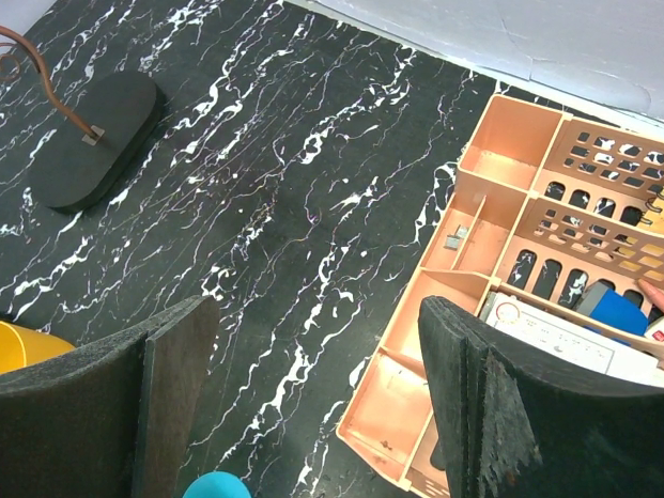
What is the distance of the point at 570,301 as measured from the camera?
38.1 centimetres

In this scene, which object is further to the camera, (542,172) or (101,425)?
(542,172)

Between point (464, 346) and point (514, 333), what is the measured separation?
9.08 inches

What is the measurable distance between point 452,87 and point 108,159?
432mm

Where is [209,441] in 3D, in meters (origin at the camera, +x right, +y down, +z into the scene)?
(-0.120, 0.188, 0.406)

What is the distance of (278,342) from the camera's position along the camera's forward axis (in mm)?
427

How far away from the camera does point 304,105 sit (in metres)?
0.525

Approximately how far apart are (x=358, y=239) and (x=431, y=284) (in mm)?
97

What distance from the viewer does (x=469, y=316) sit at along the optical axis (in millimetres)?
117

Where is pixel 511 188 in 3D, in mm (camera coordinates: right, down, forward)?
(146, -49, 340)

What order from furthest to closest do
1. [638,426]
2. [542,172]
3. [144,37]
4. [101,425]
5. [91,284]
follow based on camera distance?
[144,37]
[91,284]
[542,172]
[101,425]
[638,426]

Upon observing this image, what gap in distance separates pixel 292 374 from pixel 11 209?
45.6 cm

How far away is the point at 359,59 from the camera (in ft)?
1.749

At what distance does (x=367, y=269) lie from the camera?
43.4 cm

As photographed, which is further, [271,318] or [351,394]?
[271,318]

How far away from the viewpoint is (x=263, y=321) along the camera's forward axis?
1.436 ft

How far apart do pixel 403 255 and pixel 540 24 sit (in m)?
0.279

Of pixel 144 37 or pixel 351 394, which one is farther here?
pixel 144 37

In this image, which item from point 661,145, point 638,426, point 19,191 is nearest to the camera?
point 638,426

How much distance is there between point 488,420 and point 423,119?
44.4cm

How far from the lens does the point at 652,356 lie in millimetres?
286

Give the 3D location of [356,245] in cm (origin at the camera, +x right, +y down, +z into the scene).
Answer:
(2.6, -0.4, 44.6)

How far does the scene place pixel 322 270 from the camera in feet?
1.457
